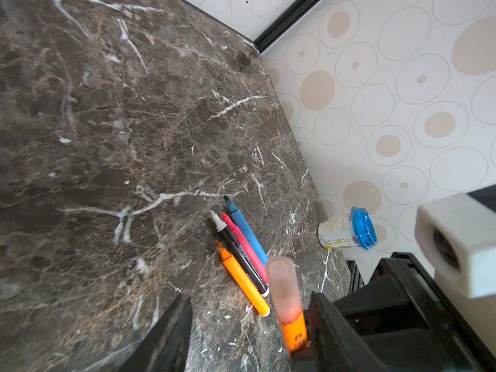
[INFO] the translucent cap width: 0.015 m.
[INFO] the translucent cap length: 0.037 m.
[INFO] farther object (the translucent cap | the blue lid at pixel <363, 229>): The blue lid.
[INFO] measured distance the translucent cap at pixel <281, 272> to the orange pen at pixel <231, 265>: 0.169 m.
